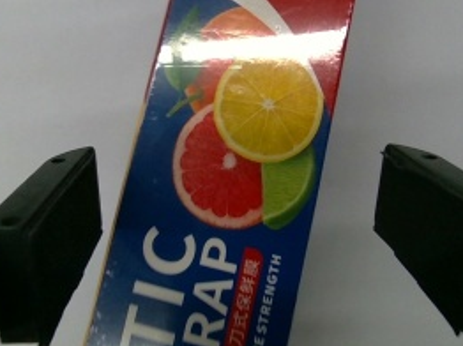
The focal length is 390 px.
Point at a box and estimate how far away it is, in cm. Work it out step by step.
Location: (248, 149)
Endpoints: (141, 123), (323, 160)
Size in pixels = √((323 − 141)² + (160 − 123)²) = 186 px
Physical size ≈ 5.0 cm
Depth = focal length × physical size / size in pixels = 390 × 5.0 / 186 = 10.5 cm
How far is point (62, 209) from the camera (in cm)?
7.4
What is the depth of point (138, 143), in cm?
10.7
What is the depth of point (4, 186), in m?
0.17
